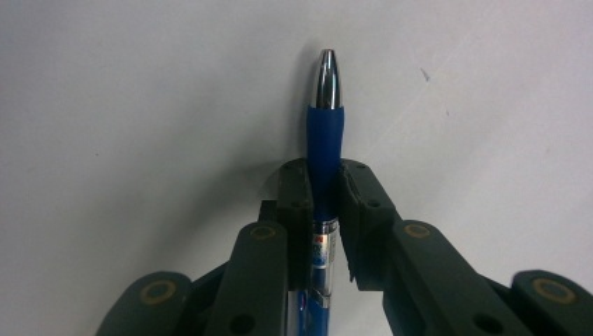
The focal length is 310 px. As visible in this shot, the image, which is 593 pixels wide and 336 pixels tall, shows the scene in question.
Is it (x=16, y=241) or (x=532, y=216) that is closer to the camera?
(x=16, y=241)

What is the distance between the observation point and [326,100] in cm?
8.6

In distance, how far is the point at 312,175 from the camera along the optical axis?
0.092 metres

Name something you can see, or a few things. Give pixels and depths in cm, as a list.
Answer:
- blue pen [322, 174]: 9.1 cm

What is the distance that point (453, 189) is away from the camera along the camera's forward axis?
137 mm

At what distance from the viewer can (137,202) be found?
103 mm

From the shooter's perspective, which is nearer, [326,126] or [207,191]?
[326,126]

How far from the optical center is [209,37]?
89 mm

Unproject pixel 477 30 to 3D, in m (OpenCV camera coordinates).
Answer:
(0.065, -0.049, 0.108)

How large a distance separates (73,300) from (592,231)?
265 millimetres

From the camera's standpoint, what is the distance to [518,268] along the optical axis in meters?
0.174

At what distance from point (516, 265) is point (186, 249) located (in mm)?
179

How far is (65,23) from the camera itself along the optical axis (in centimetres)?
7.9

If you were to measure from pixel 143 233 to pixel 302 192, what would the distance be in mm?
65

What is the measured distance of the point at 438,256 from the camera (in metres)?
0.062

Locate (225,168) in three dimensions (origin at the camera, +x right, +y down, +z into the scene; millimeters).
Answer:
(-24, 0, 106)

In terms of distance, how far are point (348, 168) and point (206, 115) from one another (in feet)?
0.158

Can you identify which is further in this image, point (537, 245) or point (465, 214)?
point (537, 245)
